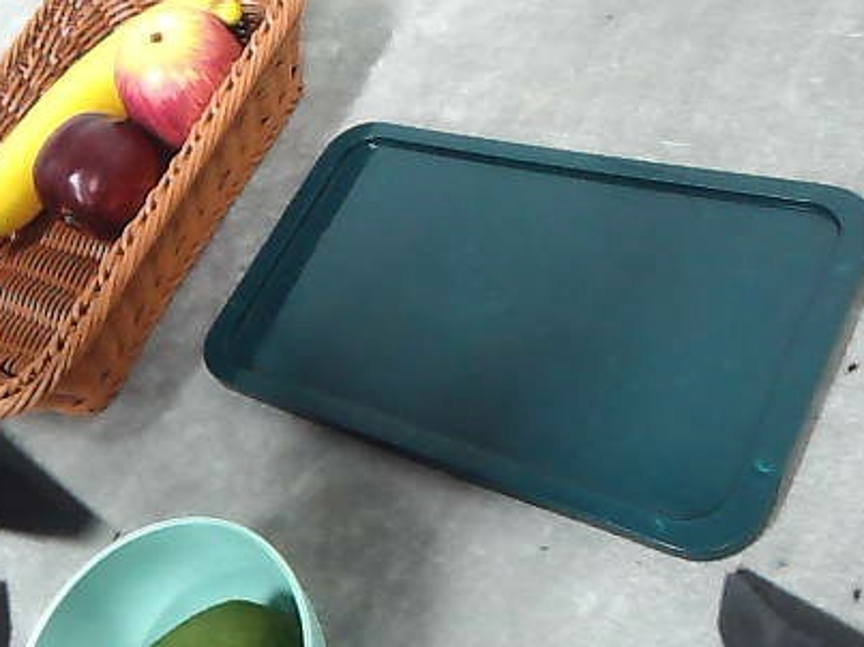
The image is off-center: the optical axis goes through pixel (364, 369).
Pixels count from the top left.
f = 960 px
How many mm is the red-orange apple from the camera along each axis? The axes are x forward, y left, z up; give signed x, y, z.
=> (494, 94, 153)
